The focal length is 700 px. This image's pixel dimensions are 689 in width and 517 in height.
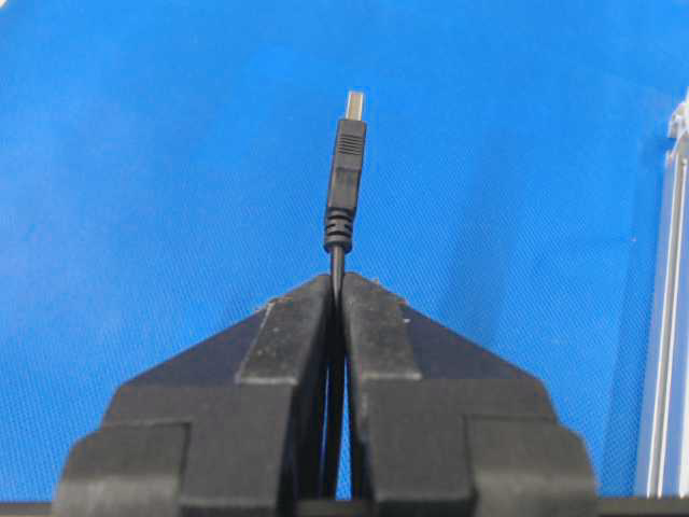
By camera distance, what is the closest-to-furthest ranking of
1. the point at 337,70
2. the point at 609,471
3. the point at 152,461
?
the point at 152,461 → the point at 609,471 → the point at 337,70

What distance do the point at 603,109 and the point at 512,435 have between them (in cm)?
24.7

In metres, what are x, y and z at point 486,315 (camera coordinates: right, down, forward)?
(0.051, 0.016, 0.244)

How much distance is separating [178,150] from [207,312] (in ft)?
0.233

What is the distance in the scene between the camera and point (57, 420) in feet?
0.719

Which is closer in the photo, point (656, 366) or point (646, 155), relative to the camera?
point (656, 366)

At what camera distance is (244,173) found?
26.7cm

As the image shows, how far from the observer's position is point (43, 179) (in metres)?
0.260

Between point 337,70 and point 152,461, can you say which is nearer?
point 152,461

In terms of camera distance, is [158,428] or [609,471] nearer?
[158,428]

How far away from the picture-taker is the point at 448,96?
0.943ft

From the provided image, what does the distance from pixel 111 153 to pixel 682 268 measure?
0.214m

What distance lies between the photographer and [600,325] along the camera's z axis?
246 mm

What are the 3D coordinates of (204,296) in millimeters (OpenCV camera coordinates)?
(-47, 10, 242)

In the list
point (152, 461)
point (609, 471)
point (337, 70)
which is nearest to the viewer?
point (152, 461)

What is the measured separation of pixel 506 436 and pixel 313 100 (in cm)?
22.4

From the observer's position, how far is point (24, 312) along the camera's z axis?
0.770 feet

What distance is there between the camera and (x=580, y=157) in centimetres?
28.1

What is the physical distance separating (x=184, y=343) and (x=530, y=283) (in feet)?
0.403

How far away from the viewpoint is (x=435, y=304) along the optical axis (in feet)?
0.799

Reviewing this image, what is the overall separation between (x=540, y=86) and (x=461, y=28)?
4.4 cm

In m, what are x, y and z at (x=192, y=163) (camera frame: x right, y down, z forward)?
(-0.057, -0.040, 0.268)

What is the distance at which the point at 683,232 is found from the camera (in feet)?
0.835
